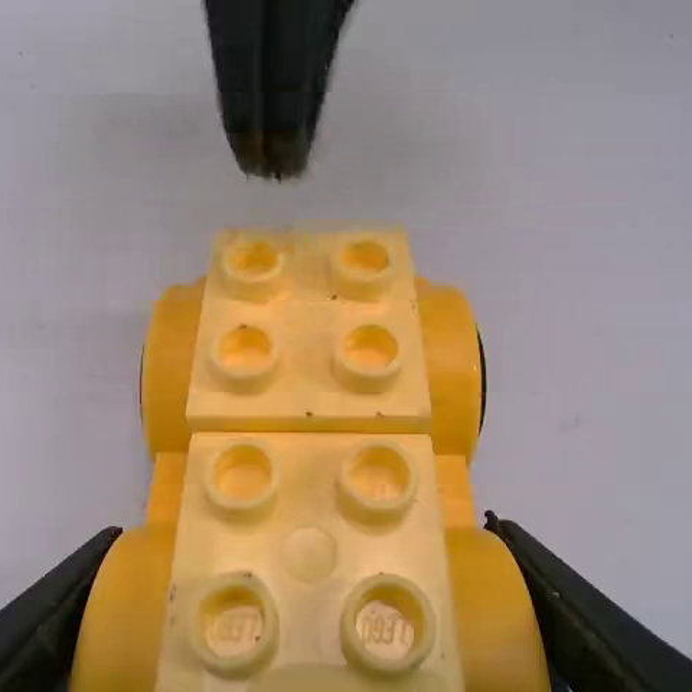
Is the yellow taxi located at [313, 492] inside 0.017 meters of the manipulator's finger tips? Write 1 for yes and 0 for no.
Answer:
0
